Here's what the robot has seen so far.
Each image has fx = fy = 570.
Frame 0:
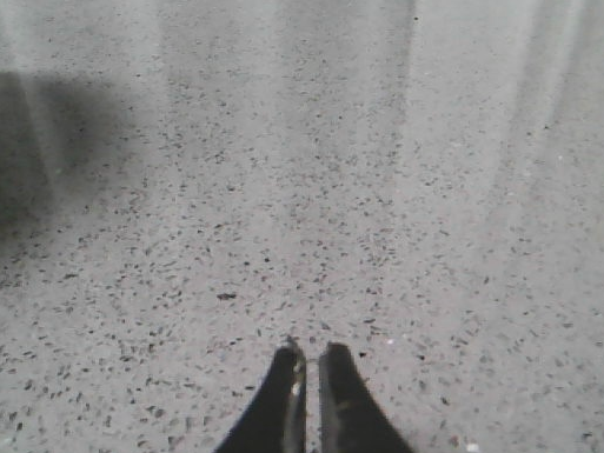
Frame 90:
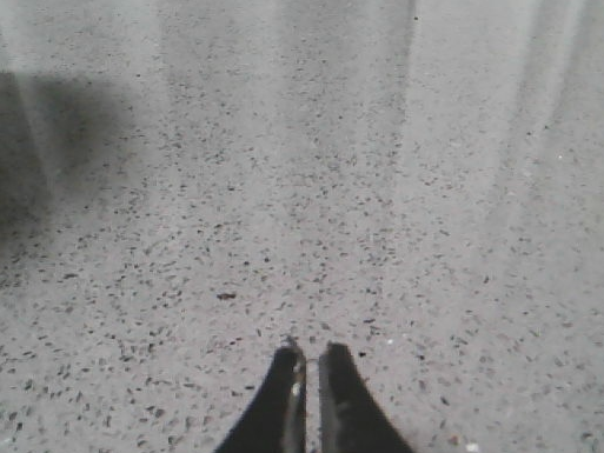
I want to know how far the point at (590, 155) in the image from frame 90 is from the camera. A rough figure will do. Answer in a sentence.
I'd say 0.27 metres.
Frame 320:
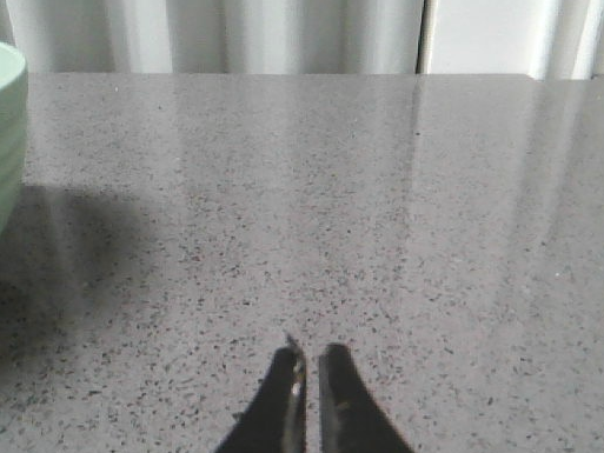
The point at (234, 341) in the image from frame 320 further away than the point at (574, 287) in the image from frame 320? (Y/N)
N
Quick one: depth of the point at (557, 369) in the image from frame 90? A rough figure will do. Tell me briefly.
Approximately 0.17 metres.
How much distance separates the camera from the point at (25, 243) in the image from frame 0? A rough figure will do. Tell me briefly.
About 0.21 metres.
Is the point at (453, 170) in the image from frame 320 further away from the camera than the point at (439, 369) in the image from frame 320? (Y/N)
Y
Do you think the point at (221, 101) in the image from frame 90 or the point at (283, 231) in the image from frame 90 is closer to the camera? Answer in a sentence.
The nearer one is the point at (283, 231) in the image from frame 90.
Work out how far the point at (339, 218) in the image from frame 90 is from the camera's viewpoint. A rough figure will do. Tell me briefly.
About 0.23 metres.
